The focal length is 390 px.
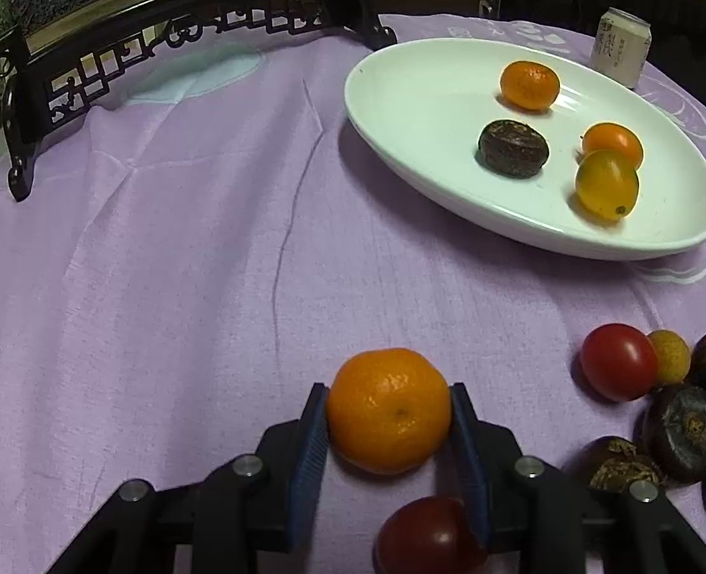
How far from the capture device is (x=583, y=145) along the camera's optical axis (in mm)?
202

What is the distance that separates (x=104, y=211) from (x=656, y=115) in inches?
15.91

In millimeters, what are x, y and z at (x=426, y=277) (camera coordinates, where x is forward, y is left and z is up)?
(165, -31, 4)

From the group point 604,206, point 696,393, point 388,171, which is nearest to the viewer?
point 696,393

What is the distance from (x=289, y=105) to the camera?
0.878 feet

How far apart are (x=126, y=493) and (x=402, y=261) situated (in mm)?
139

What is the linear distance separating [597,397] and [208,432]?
0.147 metres

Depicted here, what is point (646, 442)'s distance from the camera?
4.09 inches

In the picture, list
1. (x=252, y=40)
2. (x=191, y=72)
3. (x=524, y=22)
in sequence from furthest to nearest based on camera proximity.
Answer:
(x=524, y=22) > (x=252, y=40) > (x=191, y=72)

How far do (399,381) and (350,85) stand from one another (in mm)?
180

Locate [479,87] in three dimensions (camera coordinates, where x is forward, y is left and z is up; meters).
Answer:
(0.269, -0.097, 0.159)

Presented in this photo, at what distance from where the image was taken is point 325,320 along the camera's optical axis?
0.501 feet

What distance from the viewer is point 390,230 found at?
0.182 metres

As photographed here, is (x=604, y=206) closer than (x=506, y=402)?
No

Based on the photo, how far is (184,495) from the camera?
7.3 centimetres

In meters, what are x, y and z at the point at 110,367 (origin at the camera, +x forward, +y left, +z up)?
(0.140, 0.103, -0.033)

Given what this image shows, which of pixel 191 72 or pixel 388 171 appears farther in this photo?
pixel 191 72

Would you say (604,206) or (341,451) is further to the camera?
(604,206)

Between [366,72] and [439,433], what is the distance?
8.82 inches

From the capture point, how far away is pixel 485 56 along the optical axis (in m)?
0.280

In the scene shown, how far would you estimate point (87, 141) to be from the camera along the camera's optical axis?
268mm

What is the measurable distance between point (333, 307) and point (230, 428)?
6.2 cm

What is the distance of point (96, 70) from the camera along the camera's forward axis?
271mm
